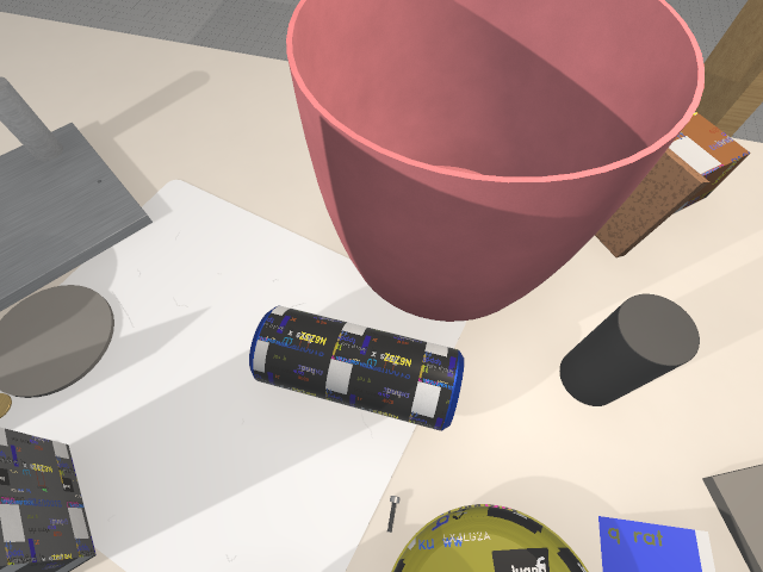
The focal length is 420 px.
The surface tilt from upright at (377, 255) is 6 degrees.
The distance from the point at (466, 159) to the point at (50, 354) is 375 millimeters.
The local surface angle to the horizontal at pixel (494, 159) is 76 degrees.
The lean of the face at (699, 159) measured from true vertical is 90 degrees.
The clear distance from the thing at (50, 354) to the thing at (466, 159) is 187 millimeters.
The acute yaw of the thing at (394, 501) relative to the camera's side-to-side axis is 79 degrees.
